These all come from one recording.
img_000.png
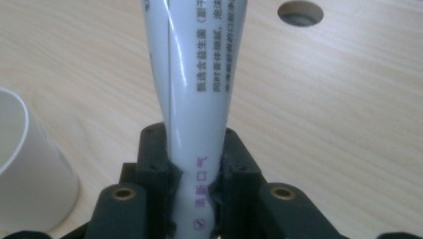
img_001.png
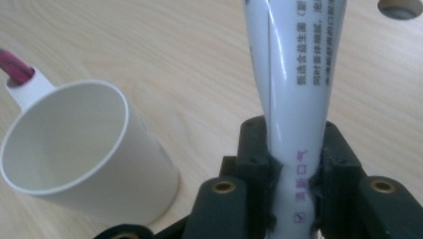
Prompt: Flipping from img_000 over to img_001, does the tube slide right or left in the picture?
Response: right

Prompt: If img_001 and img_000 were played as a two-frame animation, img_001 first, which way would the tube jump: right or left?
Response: left

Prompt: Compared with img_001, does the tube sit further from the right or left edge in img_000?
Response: right

